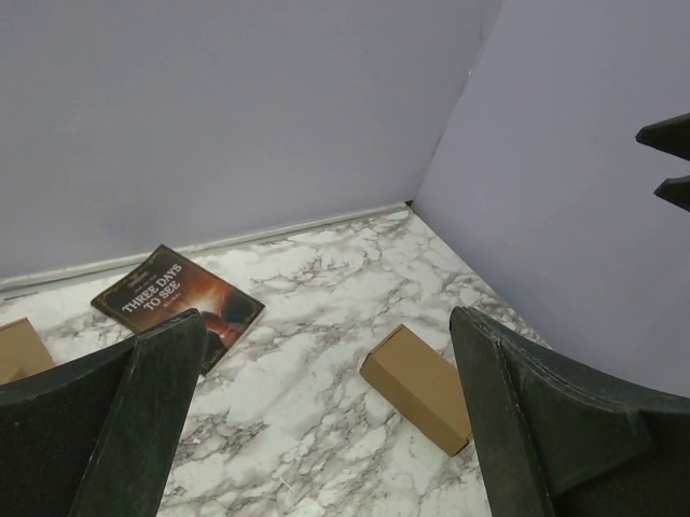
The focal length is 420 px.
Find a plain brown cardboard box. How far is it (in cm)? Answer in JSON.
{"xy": [405, 371], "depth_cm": 62.0}
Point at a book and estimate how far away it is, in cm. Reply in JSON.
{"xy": [168, 284], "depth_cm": 66.1}
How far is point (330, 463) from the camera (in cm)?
54.4
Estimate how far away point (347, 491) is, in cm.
52.5
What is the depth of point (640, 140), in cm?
39.3
